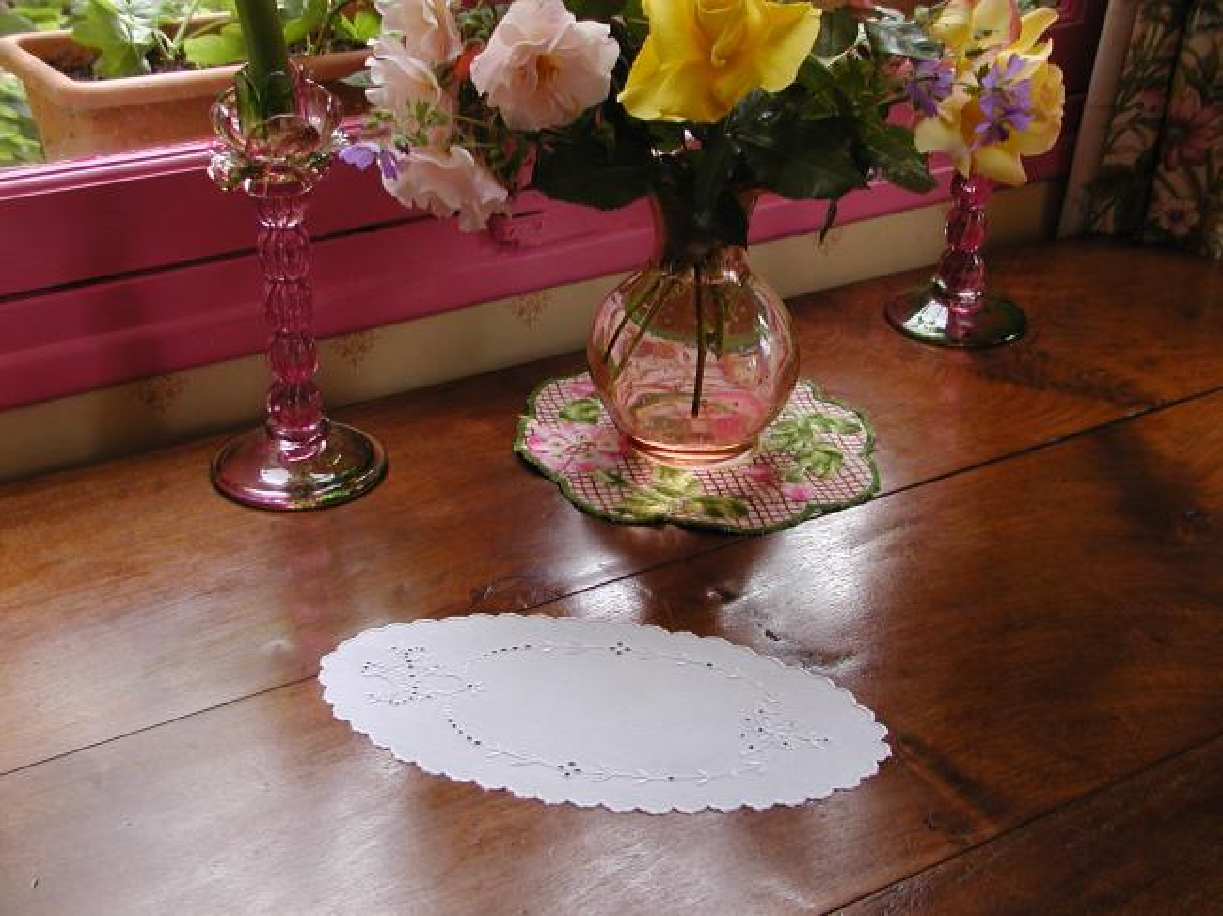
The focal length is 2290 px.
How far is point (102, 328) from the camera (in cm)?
123.0
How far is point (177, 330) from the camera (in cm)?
125.1
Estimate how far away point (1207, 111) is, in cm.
154.0
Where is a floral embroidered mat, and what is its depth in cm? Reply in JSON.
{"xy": [702, 499], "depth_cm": 123.0}
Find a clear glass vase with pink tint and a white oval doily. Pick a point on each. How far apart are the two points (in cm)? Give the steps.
Clear glass vase with pink tint: at (693, 347), depth ≈ 122.4 cm
White oval doily: at (601, 715), depth ≈ 105.9 cm
Gap in the image plane ≈ 18.5 cm
Depth gap = 122.4 - 105.9 = 16.5 cm
Distance = sqrt(gap in the image plane^2 + depth gap^2) = sqrt(18.5^2 + 16.5^2) = 24.8 cm
